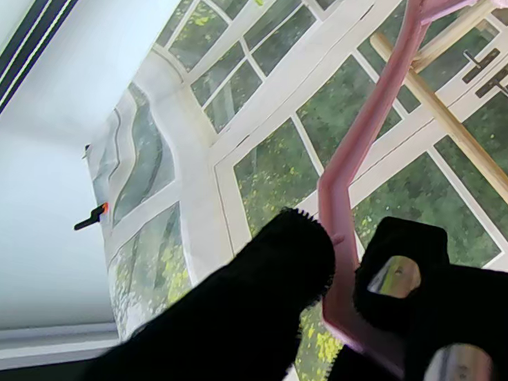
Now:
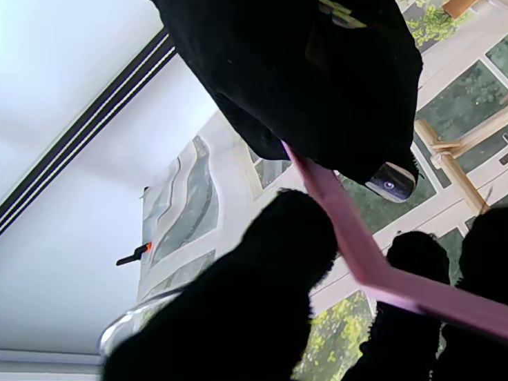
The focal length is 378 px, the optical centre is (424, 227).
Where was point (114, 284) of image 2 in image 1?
[76, 252]
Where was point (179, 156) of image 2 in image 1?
[116, 107]
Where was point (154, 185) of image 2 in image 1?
[95, 142]
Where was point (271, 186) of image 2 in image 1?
[226, 129]
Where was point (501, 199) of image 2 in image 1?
[468, 119]
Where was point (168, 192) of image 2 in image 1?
[113, 148]
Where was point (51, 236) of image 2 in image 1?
out of view
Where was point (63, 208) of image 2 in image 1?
out of view
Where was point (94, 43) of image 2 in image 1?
out of view
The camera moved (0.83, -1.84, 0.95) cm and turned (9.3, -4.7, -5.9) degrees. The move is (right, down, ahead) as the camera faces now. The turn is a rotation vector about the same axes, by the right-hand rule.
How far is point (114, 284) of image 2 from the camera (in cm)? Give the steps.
In image 1: (76, 252)
Lens distortion: too large to triangulate
Estimated depth ~ 110.1 cm
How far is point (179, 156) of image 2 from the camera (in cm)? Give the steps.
In image 1: (116, 107)
Lens distortion: small
Corrected for the turn = (116, 107) rotated by (-9.3, 4.7, 5.9) degrees = (185, 150)
Shift in x = 185 - 179 = 6 px, too small to triangulate
Estimated depth ~ 101.6 cm
